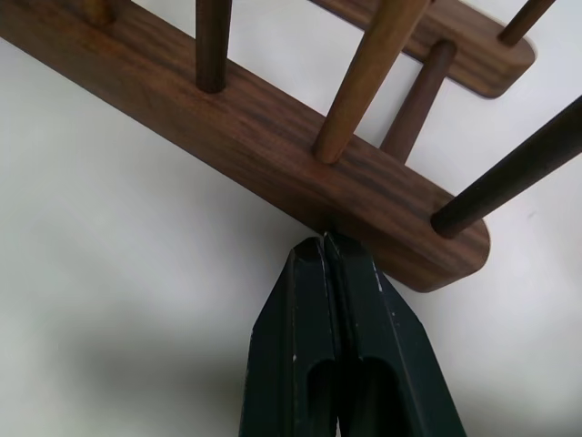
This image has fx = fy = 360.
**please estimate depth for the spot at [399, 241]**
About 9.3 centimetres.

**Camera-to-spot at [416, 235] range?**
Approximately 9.3 centimetres.

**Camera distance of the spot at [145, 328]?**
The camera is 9.3 centimetres from the spot at [145, 328].

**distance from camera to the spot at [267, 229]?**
It's about 10.8 centimetres away.

